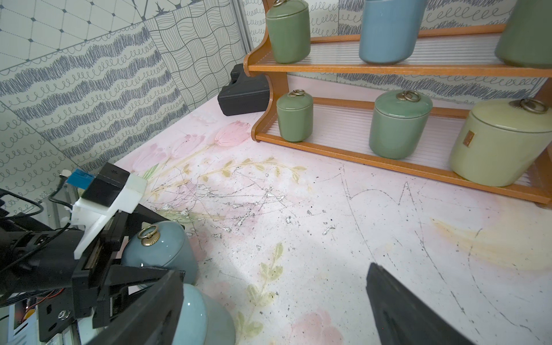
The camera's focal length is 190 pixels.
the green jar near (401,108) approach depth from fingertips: 9.5 inches
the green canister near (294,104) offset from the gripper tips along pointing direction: 12.8 inches
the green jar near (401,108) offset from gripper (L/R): Right by 7.6 inches
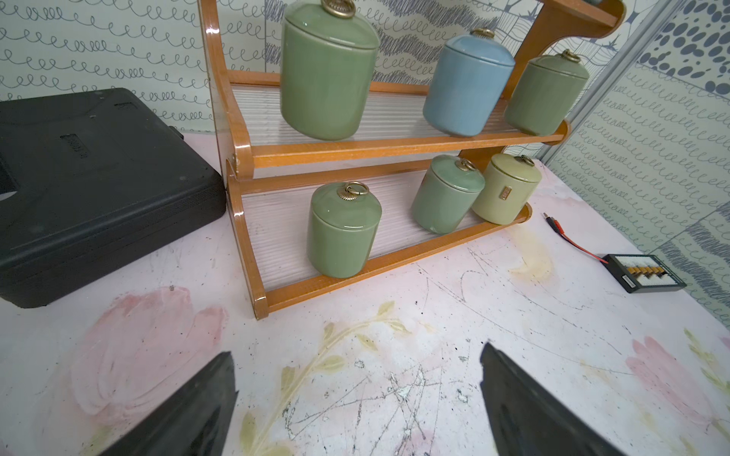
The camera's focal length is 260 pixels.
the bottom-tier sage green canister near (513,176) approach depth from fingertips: 12.2 inches
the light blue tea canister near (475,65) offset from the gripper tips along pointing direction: 8.7 inches
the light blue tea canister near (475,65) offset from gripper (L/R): Right by 4.4 inches
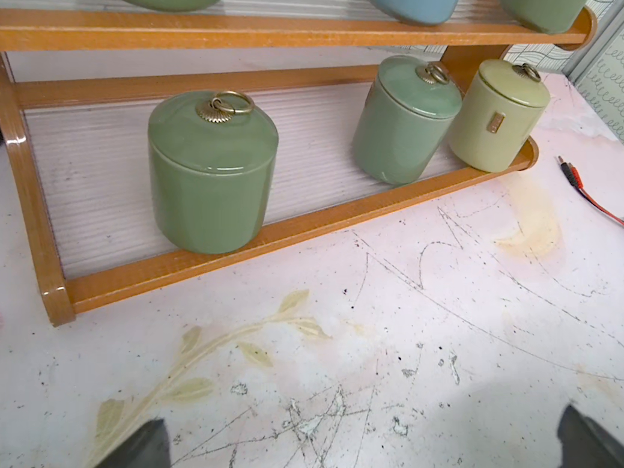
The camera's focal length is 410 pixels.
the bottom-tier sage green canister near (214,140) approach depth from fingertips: 6.4 inches
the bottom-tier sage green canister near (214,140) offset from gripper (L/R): Left by 3.5 inches
